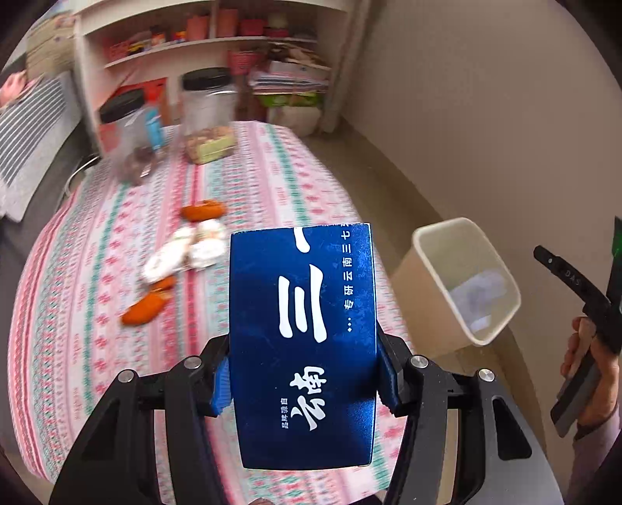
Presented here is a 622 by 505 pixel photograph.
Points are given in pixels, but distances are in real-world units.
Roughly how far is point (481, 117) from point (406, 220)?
44.2cm

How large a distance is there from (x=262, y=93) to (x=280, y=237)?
3.037 feet

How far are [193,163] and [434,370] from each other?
1.489 feet

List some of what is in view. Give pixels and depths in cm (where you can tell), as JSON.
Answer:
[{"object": "pink patterned tablecloth", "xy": [96, 350]}, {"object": "cream waste bin", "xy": [428, 241], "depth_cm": 40.5}, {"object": "dark blue box", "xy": [303, 311], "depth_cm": 8.2}]

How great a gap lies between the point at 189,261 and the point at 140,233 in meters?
0.113

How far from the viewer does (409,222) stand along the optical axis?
76.9 centimetres

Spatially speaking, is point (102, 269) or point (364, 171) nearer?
point (102, 269)

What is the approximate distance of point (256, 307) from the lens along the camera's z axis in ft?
0.276

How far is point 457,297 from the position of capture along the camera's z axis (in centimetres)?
48.5

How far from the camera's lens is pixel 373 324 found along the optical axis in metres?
0.081

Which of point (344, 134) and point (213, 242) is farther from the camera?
point (344, 134)

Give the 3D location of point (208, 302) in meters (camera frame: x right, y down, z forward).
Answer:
(-0.109, 0.052, 0.251)

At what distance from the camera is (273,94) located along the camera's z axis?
0.775m

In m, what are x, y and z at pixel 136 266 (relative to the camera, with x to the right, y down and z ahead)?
(-0.220, 0.013, 0.255)

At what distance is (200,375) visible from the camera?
0.068 m

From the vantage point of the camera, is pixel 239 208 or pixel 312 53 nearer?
pixel 239 208

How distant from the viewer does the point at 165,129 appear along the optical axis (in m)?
0.440

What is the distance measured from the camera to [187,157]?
38.9 cm
